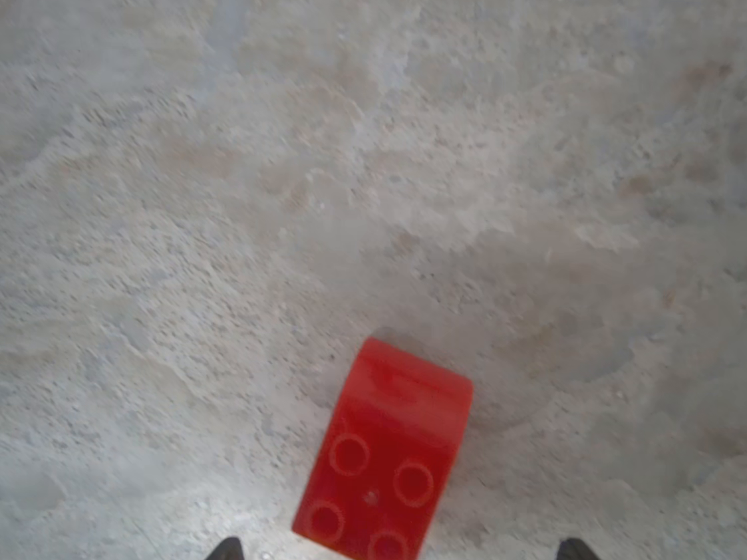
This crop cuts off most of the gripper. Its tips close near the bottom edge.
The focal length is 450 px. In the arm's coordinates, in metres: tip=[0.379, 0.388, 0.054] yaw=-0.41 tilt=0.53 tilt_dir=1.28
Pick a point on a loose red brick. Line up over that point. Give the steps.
Loose red brick: at (382, 459)
Where the gripper would land: (407, 532)
Error right in the image ≈ -0.007 m
Error up in the image ≈ 0.016 m
Image right, in the arm's axes = (cos(yaw), sin(yaw)) = (cos(-0.41), sin(-0.41)) = (0.917, -0.399)
Image up, in the arm's axes = (-sin(yaw), cos(yaw)) = (0.399, 0.917)
Move = error right × image right + error up × image up = -0.007 × (0.917, -0.399) + 0.016 × (0.399, 0.917) = (0.000, 0.017) m
New position = tip + move = (0.379, 0.388) + (0.000, 0.017) = (0.379, 0.405) m
Length of the move = √(0.000² + 0.017²) = 0.017 m
Lined up before the move (within 0.02 m)? 0.017 < 0.02, so yes
